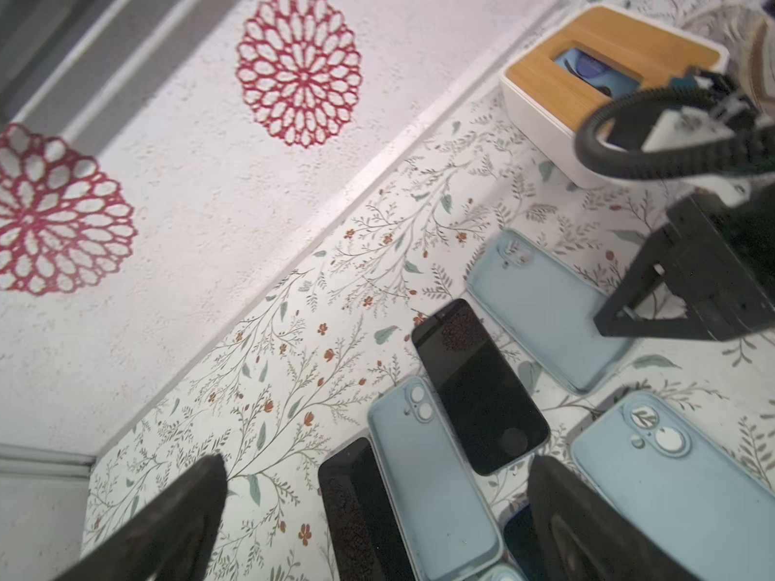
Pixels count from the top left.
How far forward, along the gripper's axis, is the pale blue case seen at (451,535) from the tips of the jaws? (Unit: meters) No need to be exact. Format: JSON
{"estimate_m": 0.09}

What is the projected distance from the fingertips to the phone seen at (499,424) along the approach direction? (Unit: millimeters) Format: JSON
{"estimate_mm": 139}

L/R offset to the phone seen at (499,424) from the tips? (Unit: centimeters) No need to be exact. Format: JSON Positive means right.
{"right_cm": 11}

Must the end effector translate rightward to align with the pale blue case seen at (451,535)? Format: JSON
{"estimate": true}

